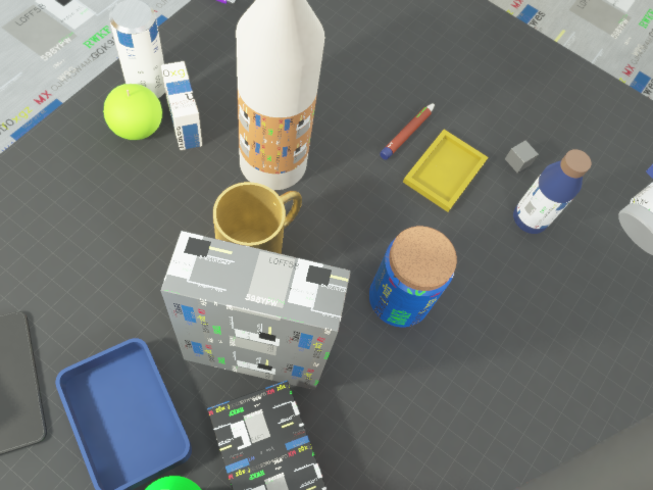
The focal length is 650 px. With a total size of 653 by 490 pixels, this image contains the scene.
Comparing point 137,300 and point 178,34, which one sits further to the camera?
point 178,34

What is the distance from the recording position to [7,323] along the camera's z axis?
2.370 ft

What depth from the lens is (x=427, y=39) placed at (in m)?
0.978

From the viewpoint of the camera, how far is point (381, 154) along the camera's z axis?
0.872 m

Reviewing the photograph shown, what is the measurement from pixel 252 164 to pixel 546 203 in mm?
359

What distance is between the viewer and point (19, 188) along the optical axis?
803mm

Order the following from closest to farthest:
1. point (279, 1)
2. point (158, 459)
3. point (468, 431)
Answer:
point (279, 1)
point (158, 459)
point (468, 431)

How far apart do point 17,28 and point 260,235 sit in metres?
1.346

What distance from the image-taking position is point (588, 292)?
824 mm

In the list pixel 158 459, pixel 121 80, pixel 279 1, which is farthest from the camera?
pixel 121 80

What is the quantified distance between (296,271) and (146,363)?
0.863 feet

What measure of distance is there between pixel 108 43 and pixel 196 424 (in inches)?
54.16

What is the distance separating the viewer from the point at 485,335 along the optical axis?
785 millimetres

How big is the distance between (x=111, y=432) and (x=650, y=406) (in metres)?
0.613

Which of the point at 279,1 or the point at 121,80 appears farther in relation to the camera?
the point at 121,80

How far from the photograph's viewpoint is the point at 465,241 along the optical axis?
2.746 feet

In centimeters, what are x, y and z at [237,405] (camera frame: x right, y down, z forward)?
(-9.3, 16.7, 68.0)

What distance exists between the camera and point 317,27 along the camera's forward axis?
638mm

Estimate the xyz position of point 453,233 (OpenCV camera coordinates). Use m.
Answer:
(0.164, -0.015, 0.840)

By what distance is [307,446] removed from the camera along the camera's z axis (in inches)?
26.38

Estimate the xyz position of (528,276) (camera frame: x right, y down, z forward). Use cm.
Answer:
(25.5, 3.9, 82.5)

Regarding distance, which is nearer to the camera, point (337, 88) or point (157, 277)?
point (157, 277)

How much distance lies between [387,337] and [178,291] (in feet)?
1.013
